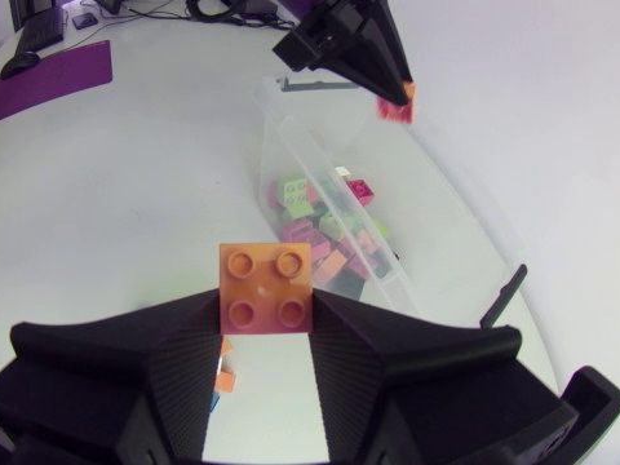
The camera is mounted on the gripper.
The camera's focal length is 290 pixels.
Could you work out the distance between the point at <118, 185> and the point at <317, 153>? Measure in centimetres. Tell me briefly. Close to 28.8 cm.
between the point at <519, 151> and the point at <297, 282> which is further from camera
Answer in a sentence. It would be the point at <519, 151>.
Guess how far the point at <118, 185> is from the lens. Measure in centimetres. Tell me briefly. Roughly 32.9 cm from the viewpoint.
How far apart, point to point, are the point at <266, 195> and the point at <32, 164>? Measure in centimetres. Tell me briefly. ~37.9 cm
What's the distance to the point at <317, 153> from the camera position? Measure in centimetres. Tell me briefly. Maybe 20.8 cm.
